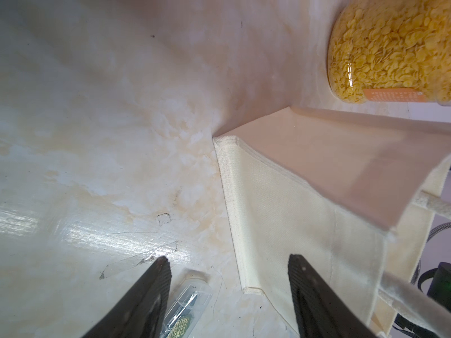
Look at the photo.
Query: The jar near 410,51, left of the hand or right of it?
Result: right
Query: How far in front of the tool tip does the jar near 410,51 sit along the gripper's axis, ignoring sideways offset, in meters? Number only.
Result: 0.169
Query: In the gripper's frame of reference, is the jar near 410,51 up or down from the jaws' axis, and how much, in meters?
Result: 0.097 up
